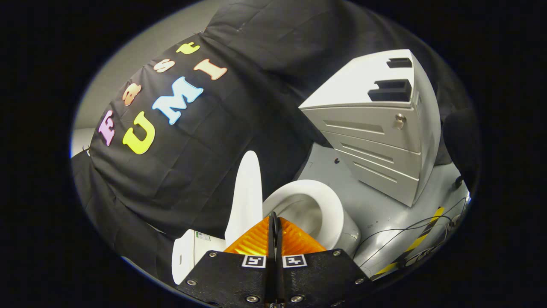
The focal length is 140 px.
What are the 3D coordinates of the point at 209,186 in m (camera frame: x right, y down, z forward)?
(-0.526, 0.232, 0.962)

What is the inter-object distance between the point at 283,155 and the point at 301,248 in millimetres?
1158

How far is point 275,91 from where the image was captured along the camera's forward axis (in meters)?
1.053

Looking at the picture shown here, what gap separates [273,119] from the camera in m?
1.157

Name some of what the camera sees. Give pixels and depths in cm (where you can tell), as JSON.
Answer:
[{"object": "yellow-black striped tape", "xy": [421, 239]}, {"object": "seat ring", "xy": [329, 200]}, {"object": "white toilet", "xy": [342, 222]}, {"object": "grey drawer cabinet", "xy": [380, 132]}, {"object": "tank", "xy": [192, 254]}, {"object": "grey floor", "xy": [376, 210], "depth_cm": 47.6}]

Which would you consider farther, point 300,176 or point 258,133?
point 300,176

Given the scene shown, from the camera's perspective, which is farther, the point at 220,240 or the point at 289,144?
the point at 289,144

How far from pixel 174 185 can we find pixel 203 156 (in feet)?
1.204

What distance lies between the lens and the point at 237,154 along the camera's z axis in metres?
1.039

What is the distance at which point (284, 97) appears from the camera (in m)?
1.076

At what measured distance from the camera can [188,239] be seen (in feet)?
1.205

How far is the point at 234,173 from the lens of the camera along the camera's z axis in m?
1.041

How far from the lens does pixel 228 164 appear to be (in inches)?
40.02

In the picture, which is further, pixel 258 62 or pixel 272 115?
pixel 272 115

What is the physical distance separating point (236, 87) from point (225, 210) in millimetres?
1167

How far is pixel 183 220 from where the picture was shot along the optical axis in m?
0.851

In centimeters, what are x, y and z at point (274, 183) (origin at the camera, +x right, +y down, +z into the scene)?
(-3.0, 23.3, 121.2)

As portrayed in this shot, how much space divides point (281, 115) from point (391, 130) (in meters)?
1.086
